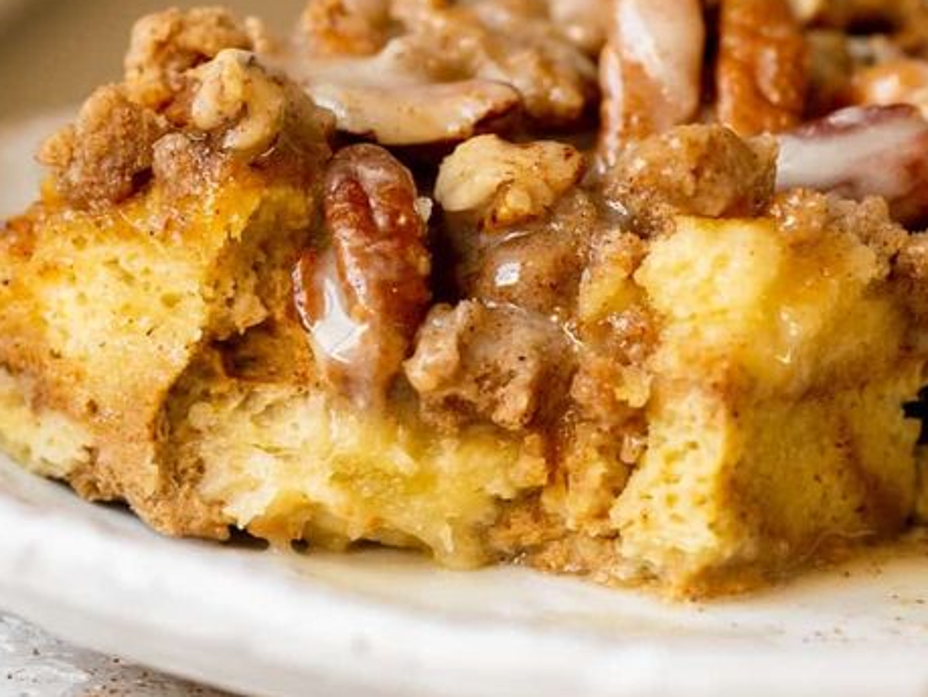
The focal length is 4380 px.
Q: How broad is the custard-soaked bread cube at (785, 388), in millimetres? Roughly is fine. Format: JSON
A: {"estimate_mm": 32}
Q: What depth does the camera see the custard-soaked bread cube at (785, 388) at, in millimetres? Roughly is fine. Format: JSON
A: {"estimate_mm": 424}
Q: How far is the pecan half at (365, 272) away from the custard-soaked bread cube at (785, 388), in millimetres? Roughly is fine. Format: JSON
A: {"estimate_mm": 42}
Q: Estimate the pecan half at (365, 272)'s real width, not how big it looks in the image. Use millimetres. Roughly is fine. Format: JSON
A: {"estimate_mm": 13}
